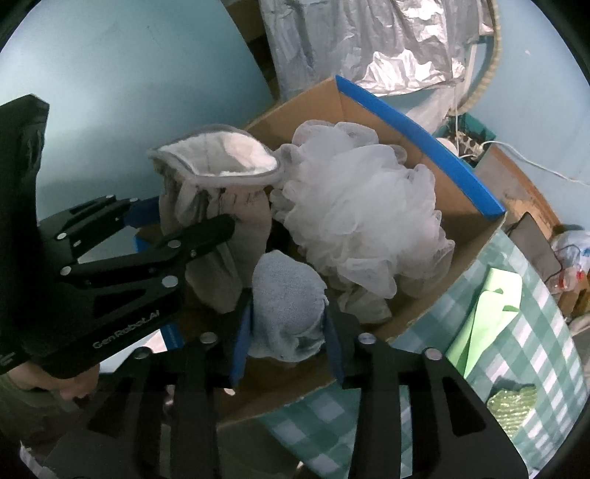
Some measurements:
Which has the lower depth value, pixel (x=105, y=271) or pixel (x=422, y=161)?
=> pixel (x=105, y=271)
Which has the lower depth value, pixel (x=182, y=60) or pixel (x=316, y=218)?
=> pixel (x=316, y=218)
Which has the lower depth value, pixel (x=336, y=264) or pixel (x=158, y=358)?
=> pixel (x=158, y=358)
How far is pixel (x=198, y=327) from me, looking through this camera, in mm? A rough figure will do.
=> 230
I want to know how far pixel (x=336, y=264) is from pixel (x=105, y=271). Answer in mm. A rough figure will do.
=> 144
